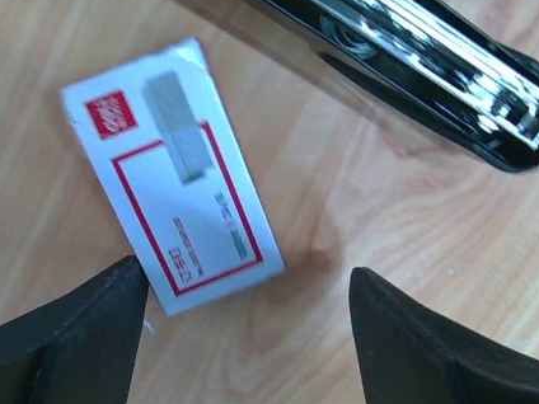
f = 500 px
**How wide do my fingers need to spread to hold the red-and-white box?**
approximately 3.6 centimetres

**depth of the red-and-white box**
approximately 12.5 centimetres

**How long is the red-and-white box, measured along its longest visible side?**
approximately 7.1 centimetres

